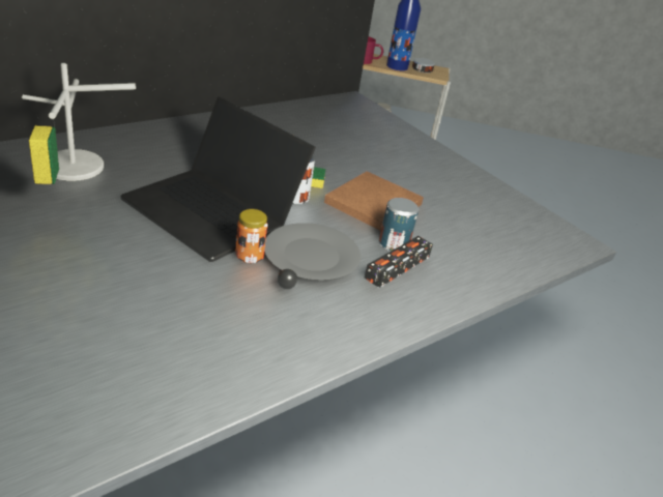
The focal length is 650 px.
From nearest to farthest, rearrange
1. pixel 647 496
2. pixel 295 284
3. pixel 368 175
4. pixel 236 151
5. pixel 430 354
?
1. pixel 295 284
2. pixel 236 151
3. pixel 368 175
4. pixel 647 496
5. pixel 430 354

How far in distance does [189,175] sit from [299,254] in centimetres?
40.4

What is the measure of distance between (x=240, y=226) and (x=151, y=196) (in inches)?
12.27

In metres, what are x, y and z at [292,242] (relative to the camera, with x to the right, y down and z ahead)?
(-0.089, -0.013, 1.478)

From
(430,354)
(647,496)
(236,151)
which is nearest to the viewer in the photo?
(236,151)

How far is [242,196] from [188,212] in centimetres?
14.6

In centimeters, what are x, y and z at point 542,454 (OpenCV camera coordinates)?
(74.1, 72.3, 227.3)

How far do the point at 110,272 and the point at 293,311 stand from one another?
0.38 m

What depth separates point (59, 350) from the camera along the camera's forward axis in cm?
111.5

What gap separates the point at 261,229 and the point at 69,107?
0.58m

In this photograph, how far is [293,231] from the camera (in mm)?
1504

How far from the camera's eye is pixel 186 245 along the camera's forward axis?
141.2 cm

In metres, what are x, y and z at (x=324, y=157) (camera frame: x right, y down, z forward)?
(-0.019, -0.261, 1.861)

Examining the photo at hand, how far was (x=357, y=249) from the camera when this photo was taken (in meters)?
1.47

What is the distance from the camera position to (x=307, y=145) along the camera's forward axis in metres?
1.48

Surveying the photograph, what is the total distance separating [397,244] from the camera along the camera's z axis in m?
1.50

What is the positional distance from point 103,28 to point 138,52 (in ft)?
0.38

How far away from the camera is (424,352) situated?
2616 millimetres

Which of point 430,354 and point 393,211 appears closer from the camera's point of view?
point 393,211

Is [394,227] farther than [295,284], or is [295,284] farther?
[394,227]

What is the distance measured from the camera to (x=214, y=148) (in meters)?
1.62

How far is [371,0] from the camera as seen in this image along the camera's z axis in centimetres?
215.1

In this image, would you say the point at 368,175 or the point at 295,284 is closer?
the point at 295,284
